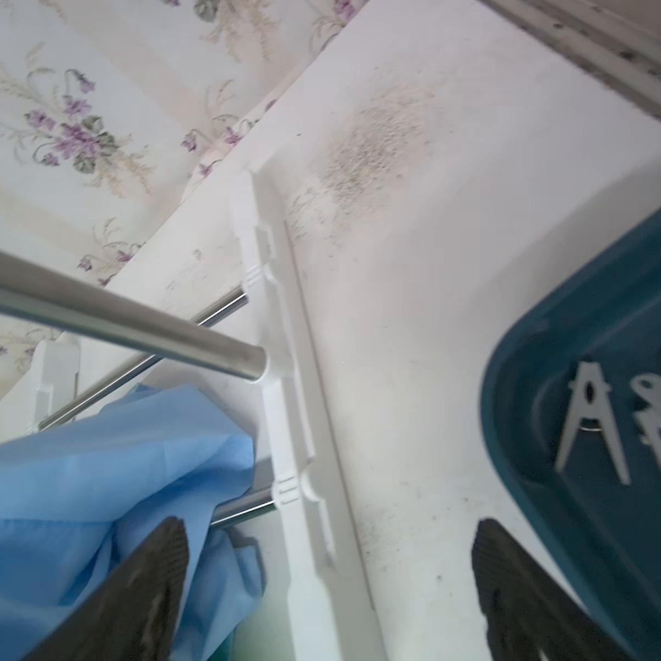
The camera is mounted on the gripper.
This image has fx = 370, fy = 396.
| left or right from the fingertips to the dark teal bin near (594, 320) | Right |
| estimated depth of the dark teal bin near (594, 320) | 19.6cm |
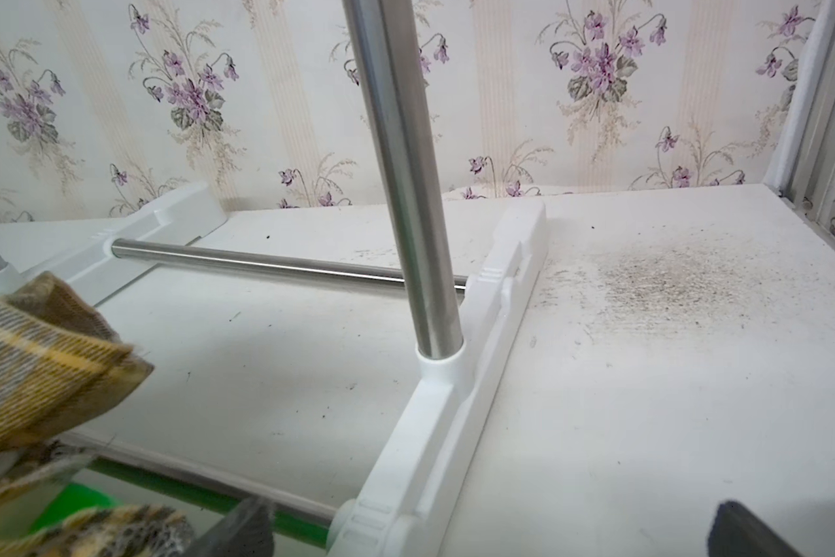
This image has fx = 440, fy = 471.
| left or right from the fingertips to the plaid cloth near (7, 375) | Left |
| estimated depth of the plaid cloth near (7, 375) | 12.0cm |
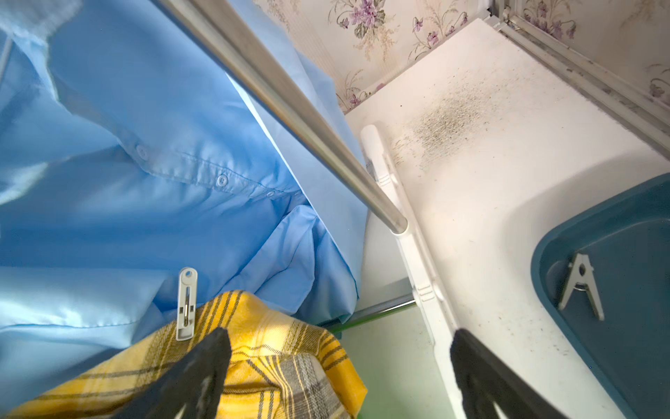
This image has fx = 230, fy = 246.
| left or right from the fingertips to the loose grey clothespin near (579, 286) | Right |
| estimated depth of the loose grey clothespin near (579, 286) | 22.7cm |
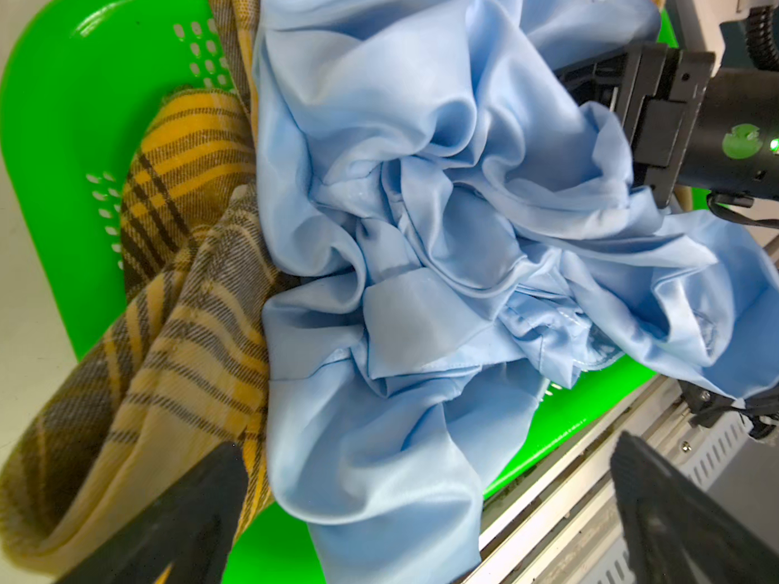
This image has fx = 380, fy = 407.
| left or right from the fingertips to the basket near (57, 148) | Left |
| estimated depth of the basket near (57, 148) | 14.8cm |
